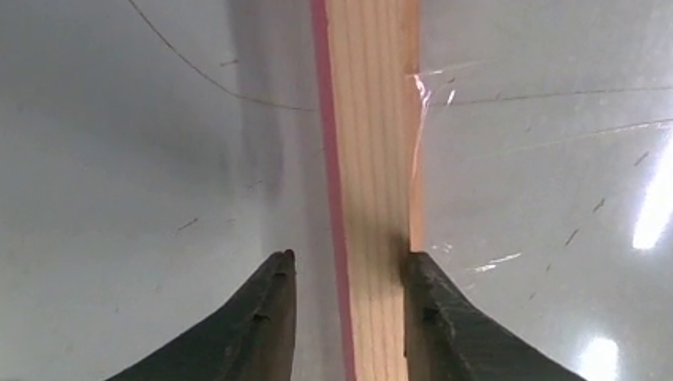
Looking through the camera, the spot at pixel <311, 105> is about 15 cm away.
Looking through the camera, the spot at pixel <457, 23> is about 15 cm away.
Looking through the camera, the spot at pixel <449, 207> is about 17 cm away.
